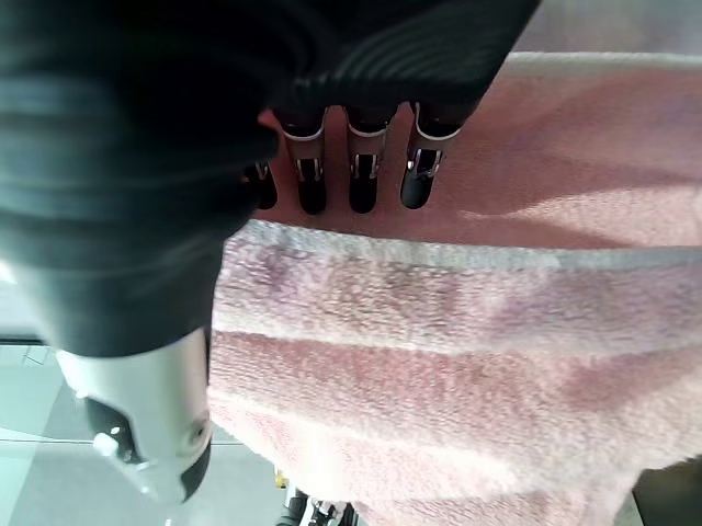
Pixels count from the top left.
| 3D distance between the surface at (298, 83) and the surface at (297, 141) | 4.3 cm. |
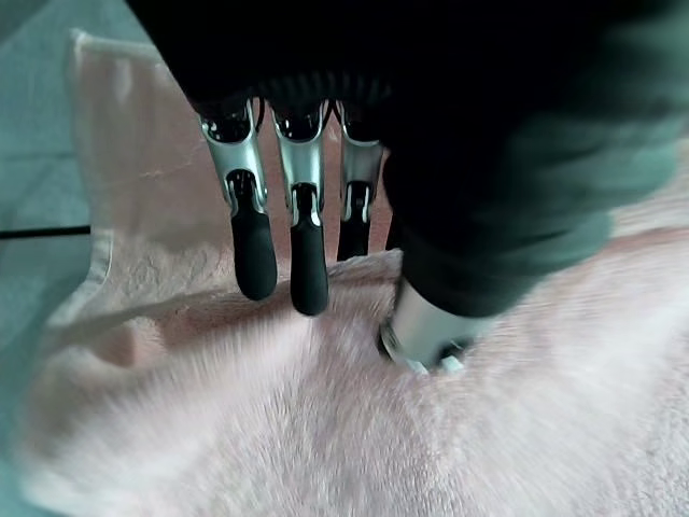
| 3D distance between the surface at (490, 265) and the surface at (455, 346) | 4.8 cm. |
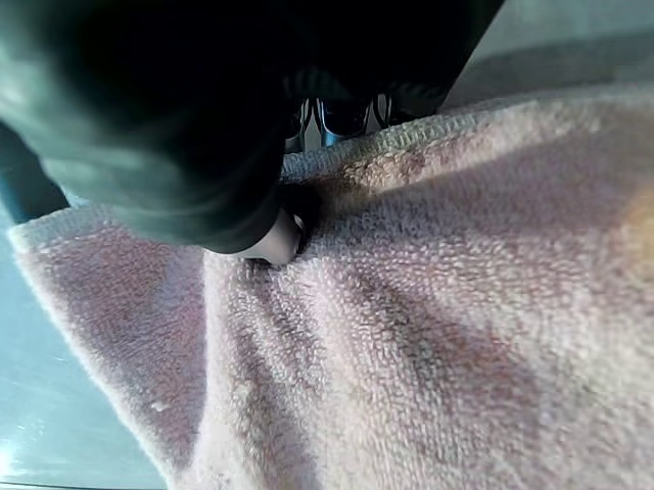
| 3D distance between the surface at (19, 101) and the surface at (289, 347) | 7.3 cm. |
